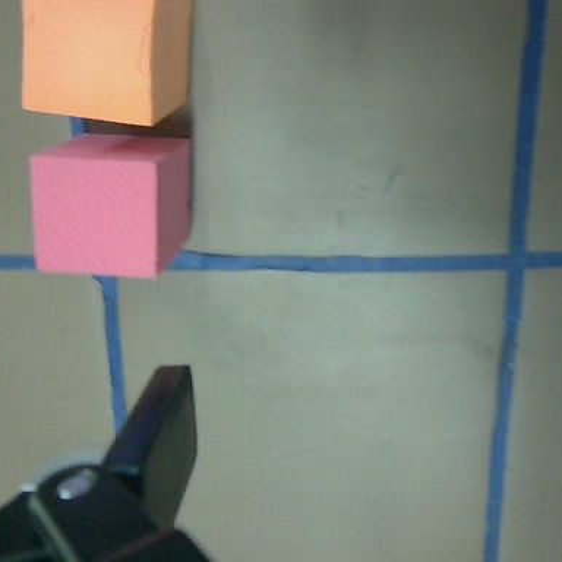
How should I move, left or right, to get my gripper in line with the orange block at (106, 35)? left
Along the line the hand is pointing, how far ahead of the fingertips does the orange block at (106, 35) lie, in millimeters? Number only. 157
